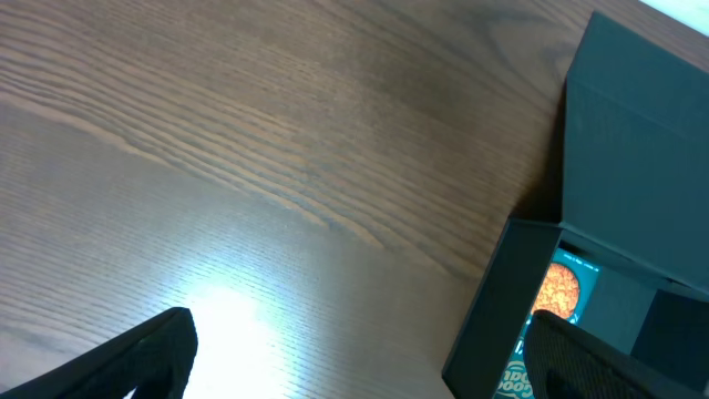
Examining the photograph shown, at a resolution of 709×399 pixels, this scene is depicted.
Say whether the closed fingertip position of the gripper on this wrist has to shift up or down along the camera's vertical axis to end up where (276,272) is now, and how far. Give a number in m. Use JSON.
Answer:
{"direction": "down", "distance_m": 0.036}

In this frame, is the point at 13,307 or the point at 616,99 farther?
the point at 616,99

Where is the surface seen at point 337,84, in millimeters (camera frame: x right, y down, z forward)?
(-19, -113, 353)

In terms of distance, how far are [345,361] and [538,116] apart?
1.065 feet

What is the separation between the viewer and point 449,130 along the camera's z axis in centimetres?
36.8

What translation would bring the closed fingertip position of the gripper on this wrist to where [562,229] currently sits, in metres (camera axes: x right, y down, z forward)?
(0.174, -0.009, 0.207)

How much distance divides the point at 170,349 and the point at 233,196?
27.4 cm

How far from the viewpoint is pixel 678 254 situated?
0.322 metres

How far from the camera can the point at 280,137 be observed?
348 mm

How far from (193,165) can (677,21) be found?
0.539 meters

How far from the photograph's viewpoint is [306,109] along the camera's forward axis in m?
0.351

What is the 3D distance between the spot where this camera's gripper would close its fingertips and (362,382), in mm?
310

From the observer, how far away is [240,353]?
35.0 cm

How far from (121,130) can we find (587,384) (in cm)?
38.5

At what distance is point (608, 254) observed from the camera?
1.065 feet

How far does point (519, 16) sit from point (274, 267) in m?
0.361

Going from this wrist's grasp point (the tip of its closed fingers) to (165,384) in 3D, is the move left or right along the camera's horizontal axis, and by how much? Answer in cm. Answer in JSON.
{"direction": "left", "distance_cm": 4.4}

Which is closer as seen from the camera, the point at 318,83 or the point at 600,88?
the point at 318,83

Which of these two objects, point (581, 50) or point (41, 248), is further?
point (581, 50)

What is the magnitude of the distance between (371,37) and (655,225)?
0.321 meters

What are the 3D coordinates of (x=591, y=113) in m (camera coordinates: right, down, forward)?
(0.242, -0.090, 0.370)

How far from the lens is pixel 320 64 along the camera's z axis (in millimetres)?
351

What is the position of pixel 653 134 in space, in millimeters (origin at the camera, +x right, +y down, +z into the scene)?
(319, -71, 383)

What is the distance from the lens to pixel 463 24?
367 mm

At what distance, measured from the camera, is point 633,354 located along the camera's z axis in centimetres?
40.0
